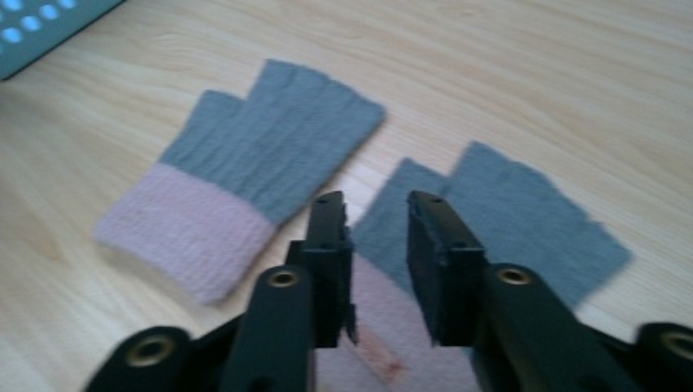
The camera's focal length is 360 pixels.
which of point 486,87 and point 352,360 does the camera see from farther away point 486,87
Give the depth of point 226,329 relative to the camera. approximately 6.9 centimeters
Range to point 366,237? approximately 18.8 centimeters
